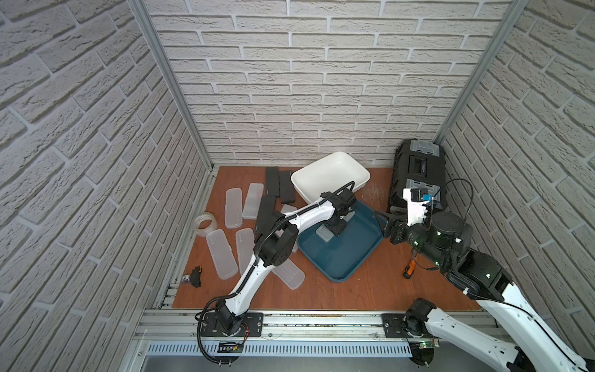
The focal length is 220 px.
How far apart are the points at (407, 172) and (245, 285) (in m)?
0.781
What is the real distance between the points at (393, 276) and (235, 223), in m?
0.690
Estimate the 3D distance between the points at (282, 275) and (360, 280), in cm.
30.0
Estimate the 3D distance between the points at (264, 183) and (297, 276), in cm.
49.1
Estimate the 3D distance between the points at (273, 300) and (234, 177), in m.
0.652
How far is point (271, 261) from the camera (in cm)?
58.9
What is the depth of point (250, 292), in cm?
62.6
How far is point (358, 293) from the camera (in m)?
0.828
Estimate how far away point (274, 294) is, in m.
0.824
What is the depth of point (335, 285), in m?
0.845
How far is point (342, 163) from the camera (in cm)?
118.3
